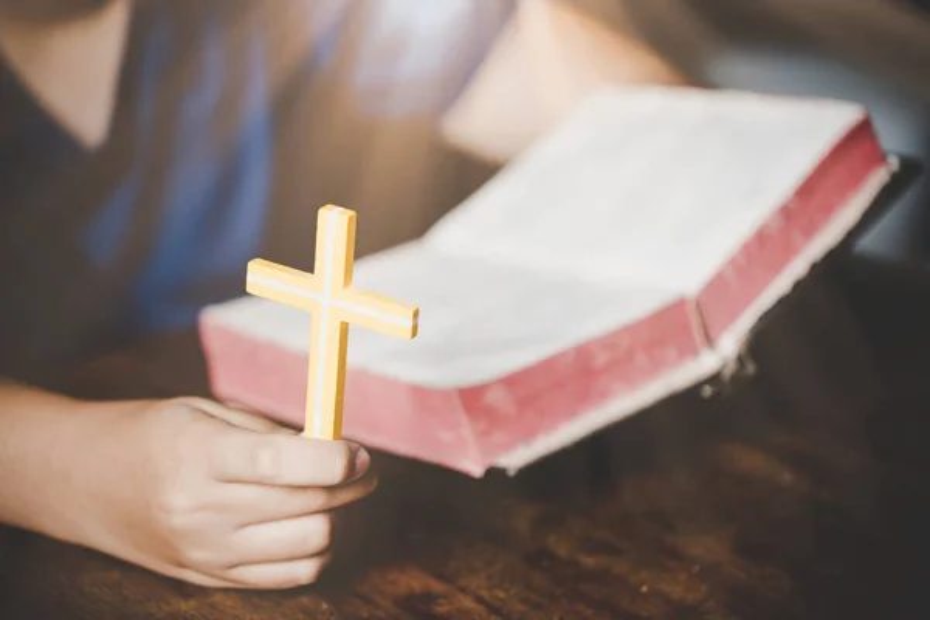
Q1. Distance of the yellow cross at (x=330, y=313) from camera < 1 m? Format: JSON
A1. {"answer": true}

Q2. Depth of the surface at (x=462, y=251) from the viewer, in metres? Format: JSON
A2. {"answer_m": 0.675}

